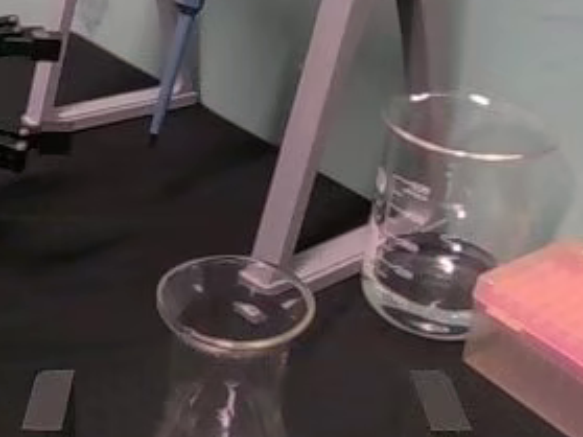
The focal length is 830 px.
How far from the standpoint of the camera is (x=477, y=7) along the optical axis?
0.506 m

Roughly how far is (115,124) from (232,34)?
126 millimetres

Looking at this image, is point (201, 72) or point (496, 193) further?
point (201, 72)

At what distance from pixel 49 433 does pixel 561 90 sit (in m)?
0.405

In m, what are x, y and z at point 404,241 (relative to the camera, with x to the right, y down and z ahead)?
(0.060, 0.011, 0.460)

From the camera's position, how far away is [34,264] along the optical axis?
1.616 feet

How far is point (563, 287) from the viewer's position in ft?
1.454

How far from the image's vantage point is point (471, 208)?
1.442ft

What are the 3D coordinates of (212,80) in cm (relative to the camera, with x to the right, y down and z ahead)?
(-7.1, -12.4, 72.8)

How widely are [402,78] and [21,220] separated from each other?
274mm

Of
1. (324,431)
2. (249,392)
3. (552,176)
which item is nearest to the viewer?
(249,392)

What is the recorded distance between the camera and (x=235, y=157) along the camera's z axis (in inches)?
25.80

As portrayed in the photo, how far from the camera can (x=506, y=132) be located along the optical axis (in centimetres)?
47.9

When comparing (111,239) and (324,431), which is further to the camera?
(111,239)

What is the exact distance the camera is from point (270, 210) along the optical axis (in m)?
0.471

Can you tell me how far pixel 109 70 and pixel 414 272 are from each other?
17.91 inches

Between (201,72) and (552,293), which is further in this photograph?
(201,72)

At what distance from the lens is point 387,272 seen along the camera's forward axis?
47.5 cm

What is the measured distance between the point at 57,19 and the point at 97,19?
248 millimetres

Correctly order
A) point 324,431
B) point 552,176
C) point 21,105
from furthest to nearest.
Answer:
1. point 21,105
2. point 552,176
3. point 324,431

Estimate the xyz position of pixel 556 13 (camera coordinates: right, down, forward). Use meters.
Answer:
(0.148, -0.116, 0.469)

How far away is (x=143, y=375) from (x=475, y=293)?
0.176m

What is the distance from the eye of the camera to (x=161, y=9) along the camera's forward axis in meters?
0.691
